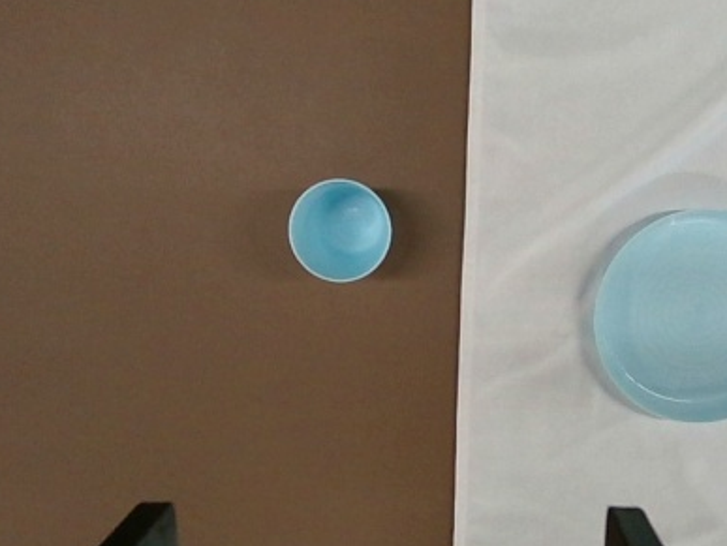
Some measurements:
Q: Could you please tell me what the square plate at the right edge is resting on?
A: The plate is actually round, and it is resting on a white cloth.
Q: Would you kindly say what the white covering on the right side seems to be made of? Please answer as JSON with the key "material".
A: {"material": "fabric"}
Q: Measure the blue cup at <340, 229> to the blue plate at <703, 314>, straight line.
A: 0.318 metres
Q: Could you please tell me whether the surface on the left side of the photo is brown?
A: Yes, the surface on the left side is brown.
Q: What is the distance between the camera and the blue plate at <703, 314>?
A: 0.597 metres
